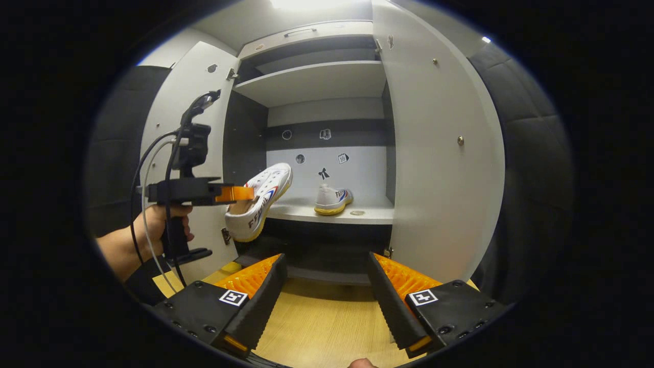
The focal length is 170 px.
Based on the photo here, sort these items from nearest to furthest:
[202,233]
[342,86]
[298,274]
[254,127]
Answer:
[202,233]
[298,274]
[342,86]
[254,127]

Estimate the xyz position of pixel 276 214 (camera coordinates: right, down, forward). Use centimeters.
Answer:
(-13.4, 7.7, 39.2)

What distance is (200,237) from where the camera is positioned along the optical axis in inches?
11.83

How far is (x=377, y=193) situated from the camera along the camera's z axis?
599 millimetres

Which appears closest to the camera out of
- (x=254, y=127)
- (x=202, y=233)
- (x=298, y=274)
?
(x=202, y=233)

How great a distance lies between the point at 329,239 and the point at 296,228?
146 mm

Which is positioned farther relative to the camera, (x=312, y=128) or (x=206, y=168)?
(x=312, y=128)

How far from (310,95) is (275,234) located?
2.114 ft

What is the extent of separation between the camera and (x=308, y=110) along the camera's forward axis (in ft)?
1.919

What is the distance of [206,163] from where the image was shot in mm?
334

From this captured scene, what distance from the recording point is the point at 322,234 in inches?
24.62

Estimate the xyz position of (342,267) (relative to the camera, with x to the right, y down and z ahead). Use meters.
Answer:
(0.039, 0.259, 0.419)

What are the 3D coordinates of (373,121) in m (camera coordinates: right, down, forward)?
(0.169, -0.285, 0.553)

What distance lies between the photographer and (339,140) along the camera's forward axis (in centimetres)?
58.8

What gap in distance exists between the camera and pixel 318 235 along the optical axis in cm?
62.8

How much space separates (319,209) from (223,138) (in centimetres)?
36.5

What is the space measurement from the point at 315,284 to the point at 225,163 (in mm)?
531

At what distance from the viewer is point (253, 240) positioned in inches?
21.54

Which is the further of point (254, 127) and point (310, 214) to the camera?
point (254, 127)

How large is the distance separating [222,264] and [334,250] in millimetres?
370

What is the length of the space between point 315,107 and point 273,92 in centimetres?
18.4

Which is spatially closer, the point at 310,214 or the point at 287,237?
the point at 310,214

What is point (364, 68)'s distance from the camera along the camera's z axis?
0.330 m
